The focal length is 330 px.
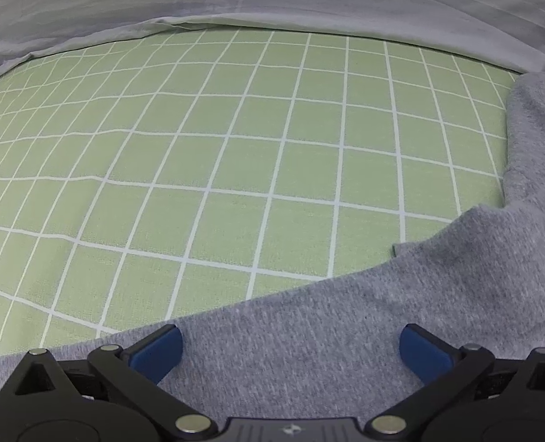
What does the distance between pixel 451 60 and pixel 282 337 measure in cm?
32.5

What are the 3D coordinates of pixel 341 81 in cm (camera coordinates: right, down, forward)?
(5.6, -11.7, 25.6)

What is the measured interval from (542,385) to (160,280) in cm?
17.5

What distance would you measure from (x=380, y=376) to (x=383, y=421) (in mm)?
83

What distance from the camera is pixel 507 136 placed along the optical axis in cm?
22.4

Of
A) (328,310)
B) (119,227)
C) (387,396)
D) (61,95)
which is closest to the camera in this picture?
(387,396)

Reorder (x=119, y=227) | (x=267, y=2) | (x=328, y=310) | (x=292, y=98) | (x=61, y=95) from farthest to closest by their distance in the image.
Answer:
(x=267, y=2) → (x=61, y=95) → (x=292, y=98) → (x=119, y=227) → (x=328, y=310)

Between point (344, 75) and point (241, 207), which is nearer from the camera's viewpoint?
point (241, 207)

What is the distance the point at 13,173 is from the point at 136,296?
188 millimetres

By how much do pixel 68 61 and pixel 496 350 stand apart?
492 millimetres

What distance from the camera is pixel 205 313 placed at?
0.507ft

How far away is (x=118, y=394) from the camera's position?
0.07m

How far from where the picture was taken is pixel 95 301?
16.4 centimetres

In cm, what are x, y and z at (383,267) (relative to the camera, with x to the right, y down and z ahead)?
(5.6, 2.3, 16.0)

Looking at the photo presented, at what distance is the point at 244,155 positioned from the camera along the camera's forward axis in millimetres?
213

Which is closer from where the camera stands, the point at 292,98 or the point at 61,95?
the point at 292,98

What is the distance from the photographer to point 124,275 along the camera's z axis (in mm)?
172

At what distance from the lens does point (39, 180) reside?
8.56 inches

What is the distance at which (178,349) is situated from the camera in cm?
13.1

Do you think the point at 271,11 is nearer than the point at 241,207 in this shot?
No

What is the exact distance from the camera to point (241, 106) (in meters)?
0.24

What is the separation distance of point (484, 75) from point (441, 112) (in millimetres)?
113

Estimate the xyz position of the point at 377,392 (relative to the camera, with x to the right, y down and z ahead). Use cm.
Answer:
(4.6, 7.4, 12.6)
